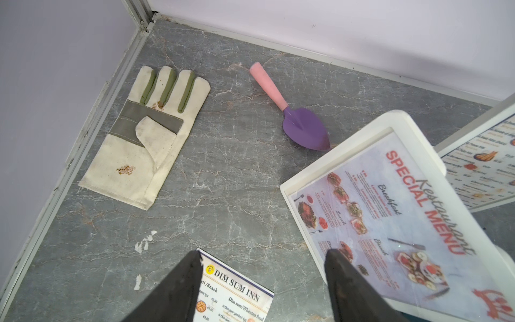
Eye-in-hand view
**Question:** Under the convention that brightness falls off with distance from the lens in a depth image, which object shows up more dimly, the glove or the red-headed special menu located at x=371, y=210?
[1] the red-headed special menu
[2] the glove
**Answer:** [2] the glove

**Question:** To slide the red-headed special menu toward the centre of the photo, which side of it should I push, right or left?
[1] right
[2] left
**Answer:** [1] right

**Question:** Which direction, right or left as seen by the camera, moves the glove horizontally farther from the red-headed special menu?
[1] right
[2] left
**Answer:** [2] left

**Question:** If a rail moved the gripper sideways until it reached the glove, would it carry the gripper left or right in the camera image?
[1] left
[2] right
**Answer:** [1] left

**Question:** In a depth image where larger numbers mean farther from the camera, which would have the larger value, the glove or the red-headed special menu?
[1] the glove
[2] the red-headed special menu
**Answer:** [1] the glove

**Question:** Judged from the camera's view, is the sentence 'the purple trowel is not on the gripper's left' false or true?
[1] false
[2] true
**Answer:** [2] true

